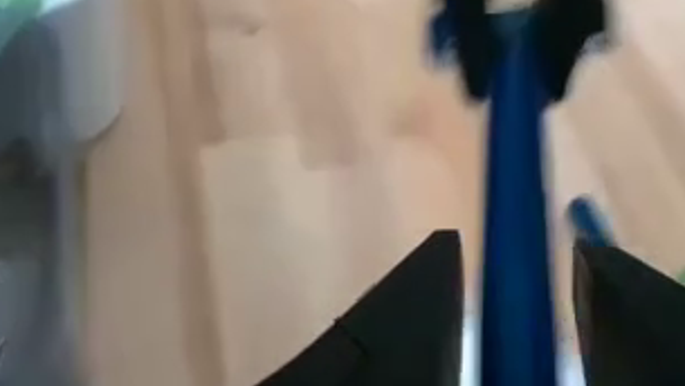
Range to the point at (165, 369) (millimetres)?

About 269 millimetres.

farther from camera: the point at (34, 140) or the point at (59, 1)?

The point at (34, 140).

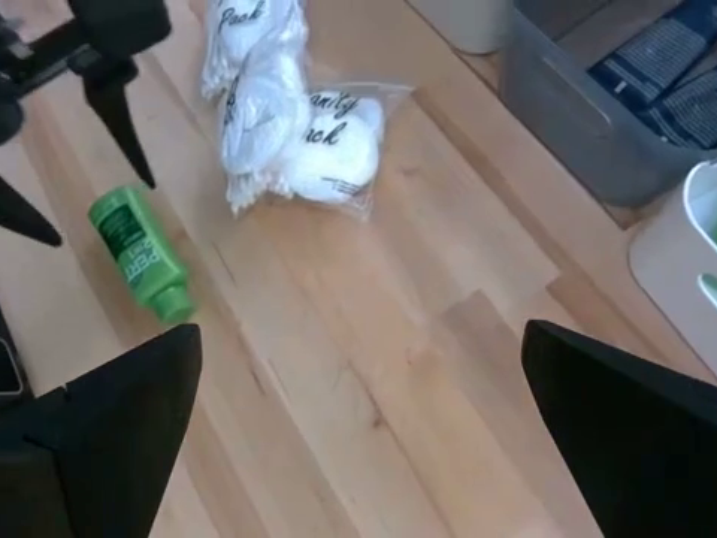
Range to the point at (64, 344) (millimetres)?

About 312 millimetres.

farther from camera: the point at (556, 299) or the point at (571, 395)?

The point at (556, 299).

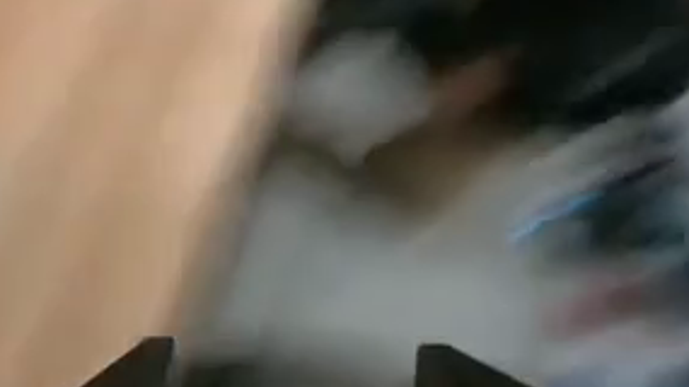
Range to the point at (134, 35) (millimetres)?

About 395 millimetres.

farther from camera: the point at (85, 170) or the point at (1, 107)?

The point at (85, 170).

